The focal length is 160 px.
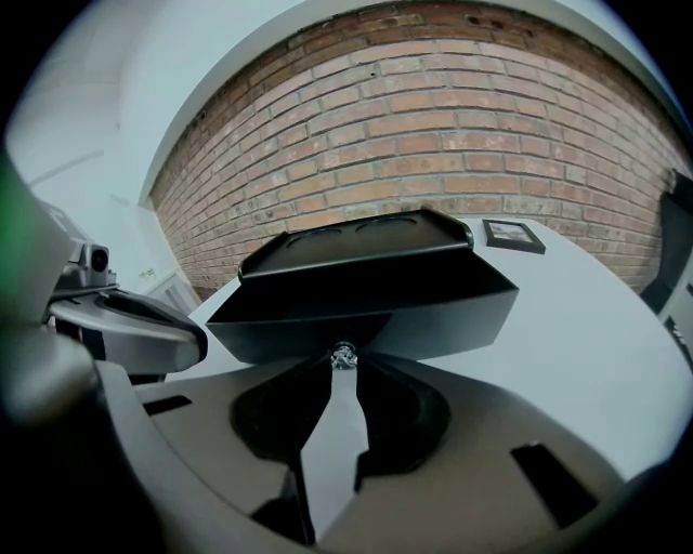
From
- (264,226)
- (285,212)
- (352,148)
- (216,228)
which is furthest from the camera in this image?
(216,228)

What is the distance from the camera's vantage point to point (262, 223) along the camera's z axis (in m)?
0.618

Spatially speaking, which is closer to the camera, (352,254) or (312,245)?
(352,254)

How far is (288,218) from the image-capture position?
0.571 m

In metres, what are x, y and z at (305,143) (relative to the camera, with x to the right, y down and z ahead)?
(-0.128, -0.402, 0.413)

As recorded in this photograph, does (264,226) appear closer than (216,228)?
Yes

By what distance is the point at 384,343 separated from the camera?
0.119 metres

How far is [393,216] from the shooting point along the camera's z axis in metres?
0.230

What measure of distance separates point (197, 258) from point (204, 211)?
1.539 feet

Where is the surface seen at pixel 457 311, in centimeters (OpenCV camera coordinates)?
(7.9, 2.7, 10.3)

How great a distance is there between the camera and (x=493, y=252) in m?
0.220

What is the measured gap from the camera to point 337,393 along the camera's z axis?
0.375 feet

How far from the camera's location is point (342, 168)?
1.410ft

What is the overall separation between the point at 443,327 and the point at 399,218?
0.163m

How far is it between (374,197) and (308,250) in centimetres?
35.8

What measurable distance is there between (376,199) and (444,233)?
0.357m

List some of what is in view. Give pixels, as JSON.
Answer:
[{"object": "small clear knob", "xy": [343, 355]}]

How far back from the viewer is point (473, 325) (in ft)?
0.352
